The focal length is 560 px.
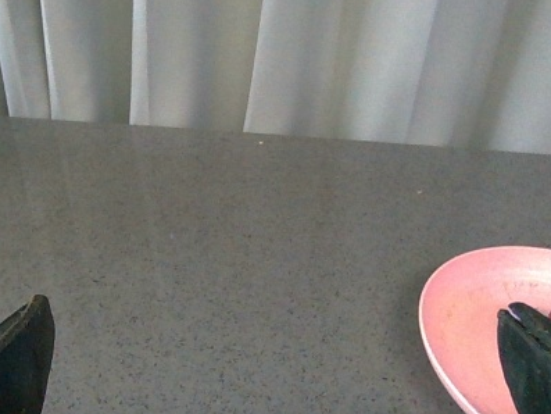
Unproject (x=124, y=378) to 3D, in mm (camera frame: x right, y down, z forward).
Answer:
(-106, 120, 379)

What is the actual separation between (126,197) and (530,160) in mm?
493

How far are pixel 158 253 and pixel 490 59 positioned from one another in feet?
1.494

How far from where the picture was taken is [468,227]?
0.572 m

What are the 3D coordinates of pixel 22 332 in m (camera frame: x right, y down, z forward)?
(-0.040, 0.020, 0.084)

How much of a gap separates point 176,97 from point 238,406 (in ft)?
1.491

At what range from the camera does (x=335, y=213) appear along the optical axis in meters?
0.580

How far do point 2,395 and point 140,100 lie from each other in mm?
669

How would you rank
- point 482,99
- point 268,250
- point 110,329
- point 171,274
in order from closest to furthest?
1. point 110,329
2. point 171,274
3. point 268,250
4. point 482,99

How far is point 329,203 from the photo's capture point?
596 mm

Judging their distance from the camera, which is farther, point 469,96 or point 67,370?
point 469,96

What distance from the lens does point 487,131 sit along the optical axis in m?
0.736

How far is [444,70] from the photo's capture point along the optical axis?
2.201ft

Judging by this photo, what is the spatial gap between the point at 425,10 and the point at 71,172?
17.21 inches

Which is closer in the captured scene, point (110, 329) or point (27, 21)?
point (110, 329)

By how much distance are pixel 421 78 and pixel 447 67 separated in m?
0.031

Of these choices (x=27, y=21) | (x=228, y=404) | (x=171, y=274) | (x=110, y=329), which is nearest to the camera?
(x=228, y=404)

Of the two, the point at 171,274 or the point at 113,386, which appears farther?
the point at 171,274

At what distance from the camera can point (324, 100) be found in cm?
72.8

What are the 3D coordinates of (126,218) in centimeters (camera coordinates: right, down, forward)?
(-15.0, 1.2, 54.8)

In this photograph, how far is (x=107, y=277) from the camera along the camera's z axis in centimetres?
47.0

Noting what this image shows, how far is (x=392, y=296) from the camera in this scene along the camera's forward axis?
473mm

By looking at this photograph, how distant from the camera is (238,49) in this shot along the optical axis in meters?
0.693
